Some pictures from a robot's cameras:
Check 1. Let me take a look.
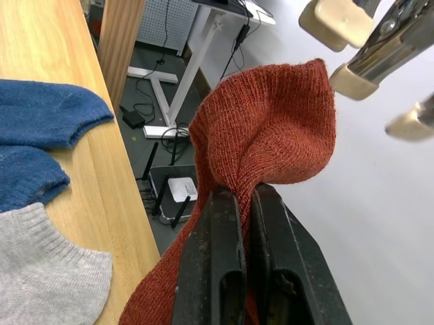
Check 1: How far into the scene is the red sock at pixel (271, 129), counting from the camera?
101 mm
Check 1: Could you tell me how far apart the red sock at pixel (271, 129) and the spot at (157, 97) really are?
1258 mm
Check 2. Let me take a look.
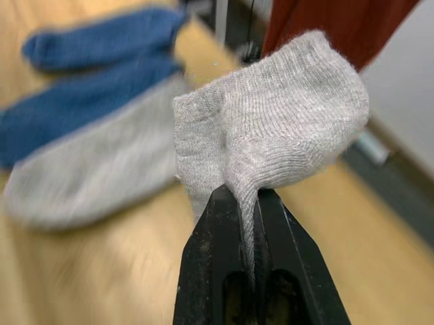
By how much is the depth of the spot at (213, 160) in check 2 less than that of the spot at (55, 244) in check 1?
74 mm
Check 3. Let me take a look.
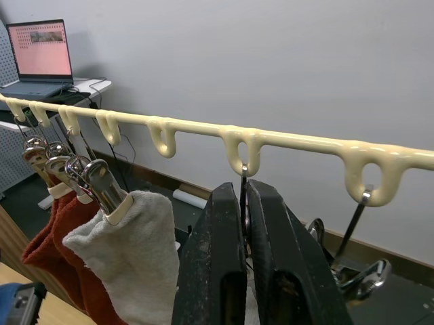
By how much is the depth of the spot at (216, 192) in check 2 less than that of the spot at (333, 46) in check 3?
560 mm
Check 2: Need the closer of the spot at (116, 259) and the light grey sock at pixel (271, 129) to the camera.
The light grey sock at pixel (271, 129)
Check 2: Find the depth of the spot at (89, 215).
206 mm
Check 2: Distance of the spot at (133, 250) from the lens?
207 mm
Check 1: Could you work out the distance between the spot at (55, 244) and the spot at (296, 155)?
176 mm
